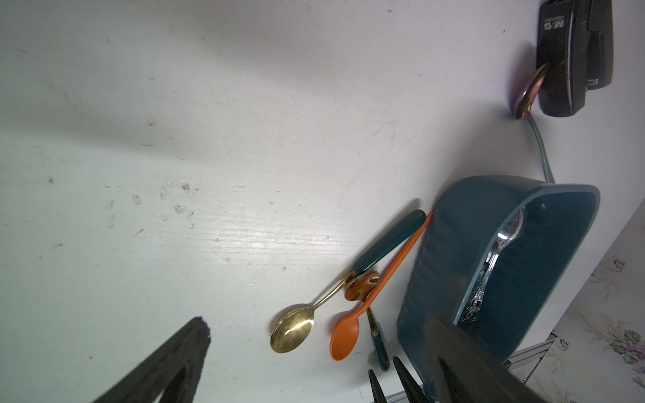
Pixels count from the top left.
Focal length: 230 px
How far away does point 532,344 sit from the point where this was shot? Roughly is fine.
I'd estimate 22 in.
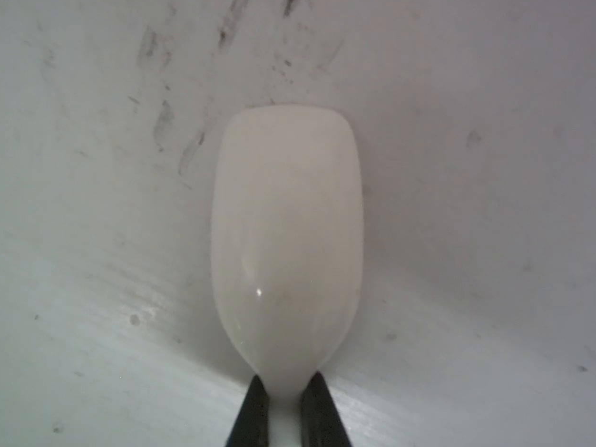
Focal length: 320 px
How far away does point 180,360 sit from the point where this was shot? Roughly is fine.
I'd estimate 4 in.
